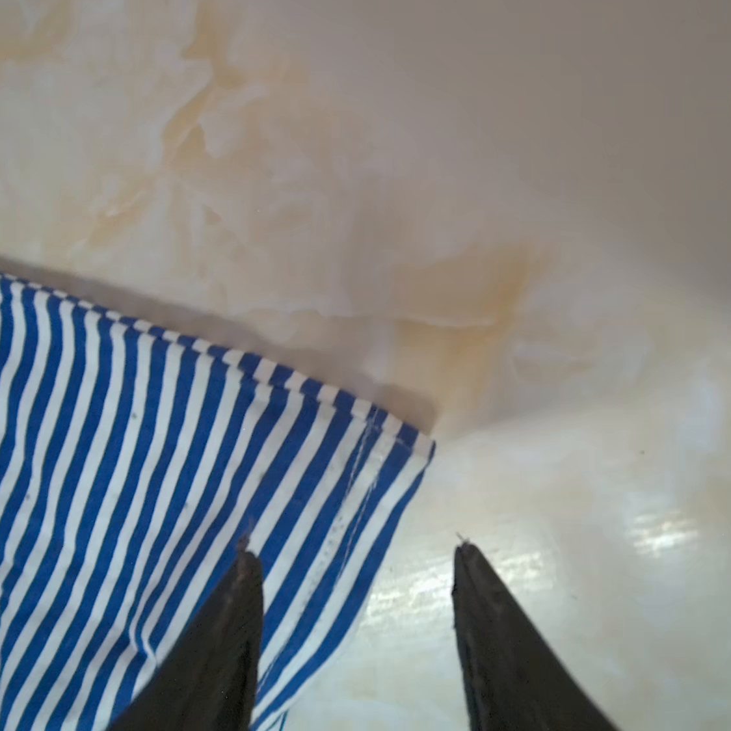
whats the distance gripper tips -> the striped cloth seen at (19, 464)
Close to 13.0 cm.
